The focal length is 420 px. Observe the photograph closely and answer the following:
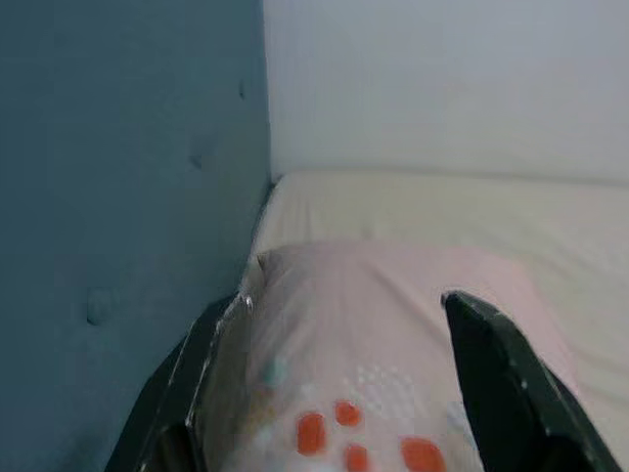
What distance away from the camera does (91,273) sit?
0.247 m

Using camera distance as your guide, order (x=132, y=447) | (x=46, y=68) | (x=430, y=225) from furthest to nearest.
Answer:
(x=430, y=225)
(x=46, y=68)
(x=132, y=447)

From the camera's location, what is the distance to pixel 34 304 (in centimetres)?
20.1

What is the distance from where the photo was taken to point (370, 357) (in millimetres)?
378

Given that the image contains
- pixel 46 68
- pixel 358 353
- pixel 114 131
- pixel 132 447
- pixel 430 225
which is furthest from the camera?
pixel 430 225

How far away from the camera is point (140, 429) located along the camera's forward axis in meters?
0.067

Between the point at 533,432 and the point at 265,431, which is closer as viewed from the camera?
the point at 533,432

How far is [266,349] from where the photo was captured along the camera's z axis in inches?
16.61

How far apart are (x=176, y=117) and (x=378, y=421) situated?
0.301 meters

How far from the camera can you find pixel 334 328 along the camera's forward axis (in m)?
0.413

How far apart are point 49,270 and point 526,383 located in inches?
8.62

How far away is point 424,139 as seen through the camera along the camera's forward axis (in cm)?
87.4

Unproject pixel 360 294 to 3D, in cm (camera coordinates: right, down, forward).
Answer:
(4.9, 6.3, 45.2)

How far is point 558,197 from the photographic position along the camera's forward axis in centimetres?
86.2

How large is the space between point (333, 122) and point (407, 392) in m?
0.629

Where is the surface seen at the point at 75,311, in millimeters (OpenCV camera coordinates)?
(-133, 42, 233)

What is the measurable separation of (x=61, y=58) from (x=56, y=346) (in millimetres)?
147

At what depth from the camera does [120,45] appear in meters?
0.264

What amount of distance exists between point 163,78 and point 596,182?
94.7 cm

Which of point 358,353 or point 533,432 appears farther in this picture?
point 358,353

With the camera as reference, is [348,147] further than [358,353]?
Yes

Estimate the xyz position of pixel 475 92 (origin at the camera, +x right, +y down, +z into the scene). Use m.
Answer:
(0.318, -0.284, 0.825)

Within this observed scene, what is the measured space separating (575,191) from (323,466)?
0.845 m
